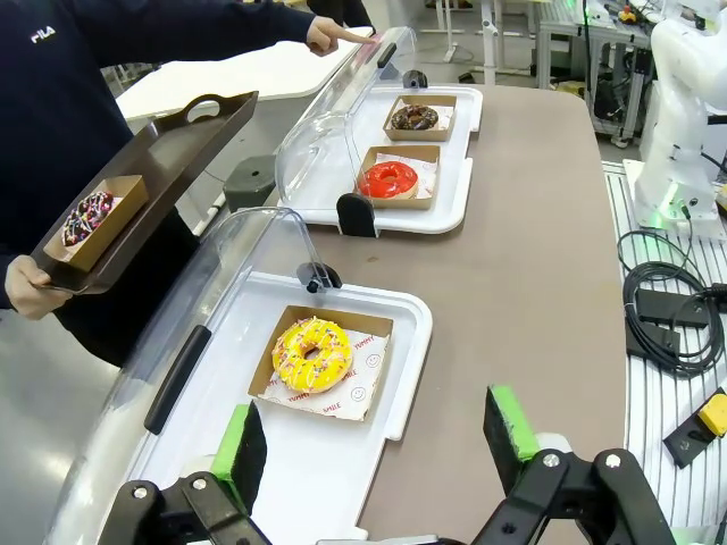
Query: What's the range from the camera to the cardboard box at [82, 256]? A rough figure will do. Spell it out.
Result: sixteen inches
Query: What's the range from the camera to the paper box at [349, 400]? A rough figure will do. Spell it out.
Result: eighteen inches
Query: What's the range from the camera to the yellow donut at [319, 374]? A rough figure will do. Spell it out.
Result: eighteen inches
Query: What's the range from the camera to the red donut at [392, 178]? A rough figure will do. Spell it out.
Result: twenty-six inches
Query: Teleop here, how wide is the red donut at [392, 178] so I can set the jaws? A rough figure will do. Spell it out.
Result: three inches
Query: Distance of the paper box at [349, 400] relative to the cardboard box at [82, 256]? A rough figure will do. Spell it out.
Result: fourteen inches
